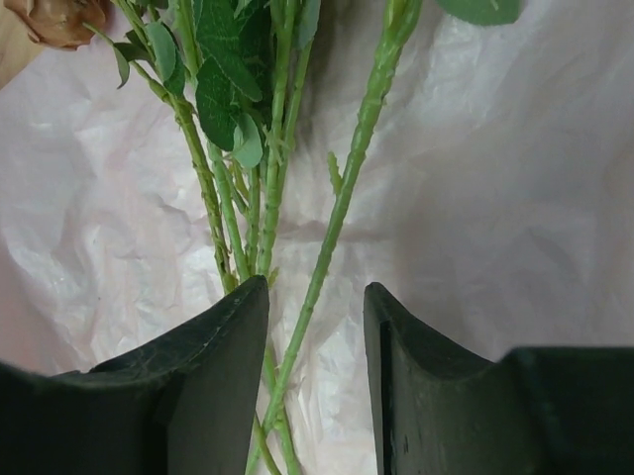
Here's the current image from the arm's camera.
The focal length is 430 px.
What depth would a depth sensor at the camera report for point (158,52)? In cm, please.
16.3 cm

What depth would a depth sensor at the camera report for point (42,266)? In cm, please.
28.8 cm

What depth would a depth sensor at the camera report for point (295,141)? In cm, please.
18.3 cm

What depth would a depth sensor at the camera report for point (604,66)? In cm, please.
11.0 cm

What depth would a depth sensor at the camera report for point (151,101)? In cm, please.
24.4 cm

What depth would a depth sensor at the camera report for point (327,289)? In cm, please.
18.2 cm

